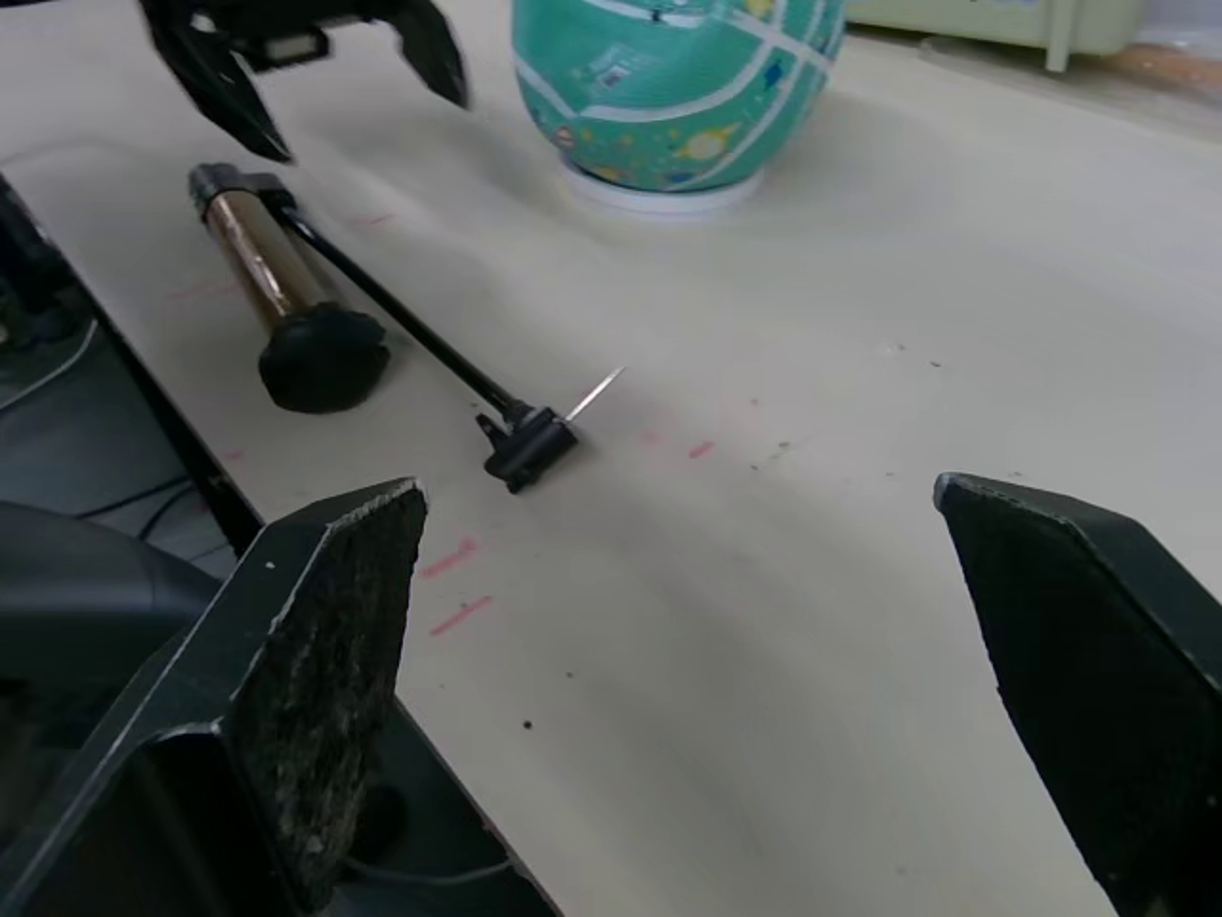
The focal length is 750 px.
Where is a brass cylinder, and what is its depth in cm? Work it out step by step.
Position in the image: (277, 277)
Endpoints: (234, 272), (290, 238)
Apparent size = sqrt((290 - 234)^2 + (272 - 238)^2) = 66 px
Real size ≈ 2.9 cm
Depth = focal length * real size / apparent size = 750 * 2.9 / 66 = 33.0 cm
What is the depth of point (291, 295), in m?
0.299
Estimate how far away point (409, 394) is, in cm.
30.0
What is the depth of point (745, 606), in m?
0.234
